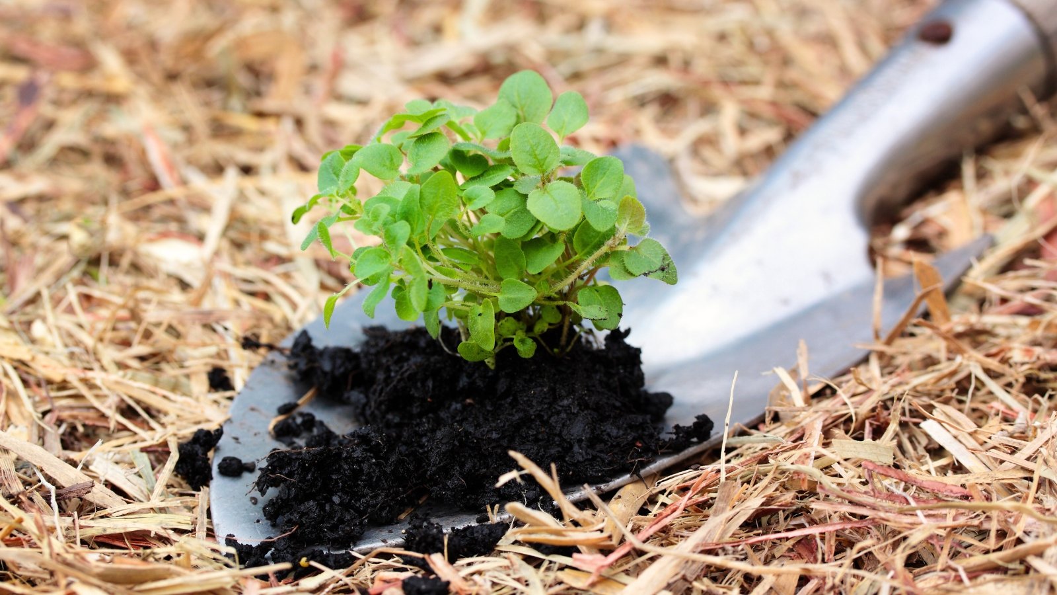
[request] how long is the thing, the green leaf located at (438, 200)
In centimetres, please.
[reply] 1.2
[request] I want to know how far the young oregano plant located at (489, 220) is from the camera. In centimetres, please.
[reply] 21.1
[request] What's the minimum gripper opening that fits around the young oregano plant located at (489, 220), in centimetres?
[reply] 6.8
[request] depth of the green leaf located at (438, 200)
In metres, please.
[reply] 0.211
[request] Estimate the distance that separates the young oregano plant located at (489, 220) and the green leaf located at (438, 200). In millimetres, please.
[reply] 10
